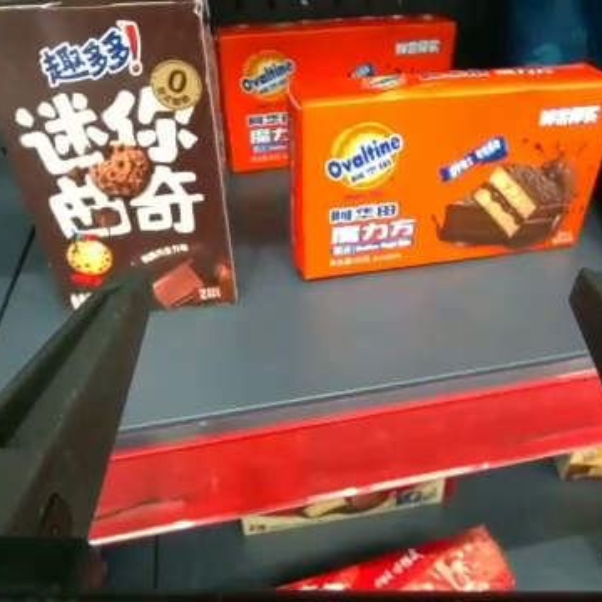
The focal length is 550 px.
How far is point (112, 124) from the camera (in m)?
0.226
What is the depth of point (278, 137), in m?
0.413
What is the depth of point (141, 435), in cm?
22.9
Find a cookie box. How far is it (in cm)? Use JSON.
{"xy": [121, 159], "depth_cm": 23.6}
